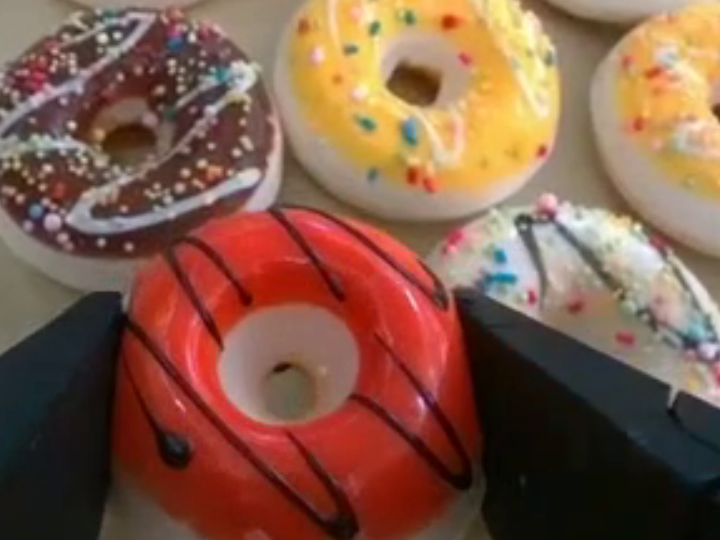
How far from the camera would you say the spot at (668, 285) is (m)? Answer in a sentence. The camera sees the spot at (668, 285) at a depth of 0.134 m.
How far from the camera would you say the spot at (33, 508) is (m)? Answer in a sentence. The camera sees the spot at (33, 508) at a depth of 0.067 m.
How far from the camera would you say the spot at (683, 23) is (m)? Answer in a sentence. The camera sees the spot at (683, 23) at a depth of 0.155 m.
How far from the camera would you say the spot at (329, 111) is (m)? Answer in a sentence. The camera sees the spot at (329, 111) at a depth of 0.131 m.
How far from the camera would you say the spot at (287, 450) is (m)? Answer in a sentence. The camera sees the spot at (287, 450) at a depth of 0.090 m.
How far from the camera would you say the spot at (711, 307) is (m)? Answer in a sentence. The camera sees the spot at (711, 307) at a depth of 0.134 m.
